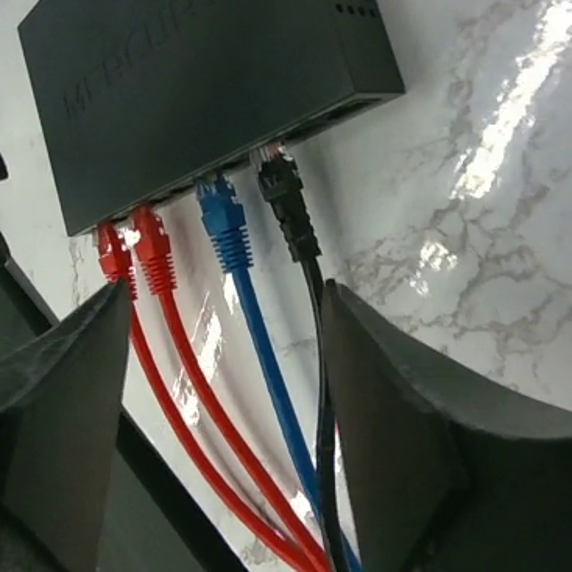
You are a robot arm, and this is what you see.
How much more must the gripper move forward for its fingers to be level with the red plug located at [153, 251]?
1) 4.0 centimeters 2) 6.1 centimeters 3) 2.6 centimeters
Answer: 2
is the red plug located at [153, 251] left of the jaws
1) Yes 2) No
Answer: 1
